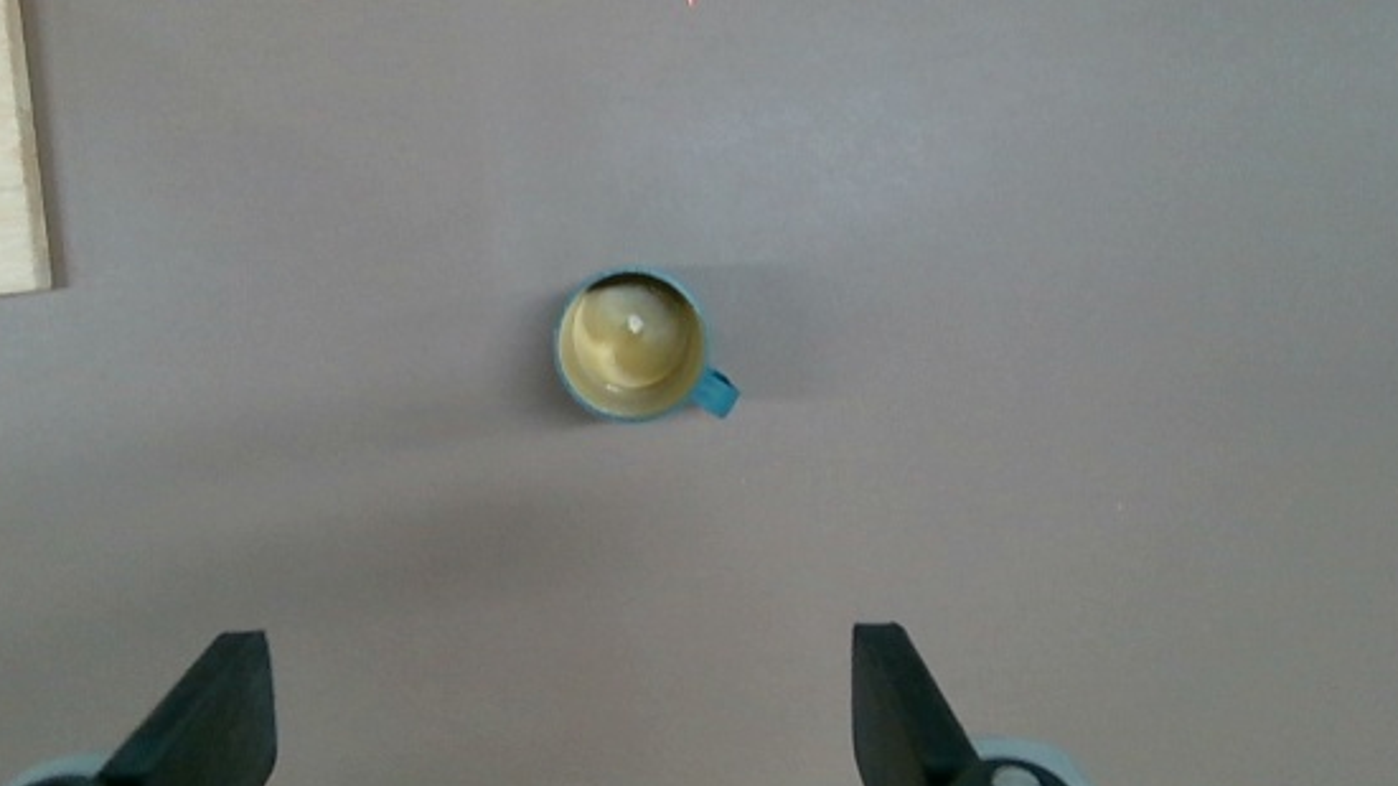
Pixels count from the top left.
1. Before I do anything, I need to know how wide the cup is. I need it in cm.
9.1 cm
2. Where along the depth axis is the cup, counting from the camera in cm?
60.2 cm
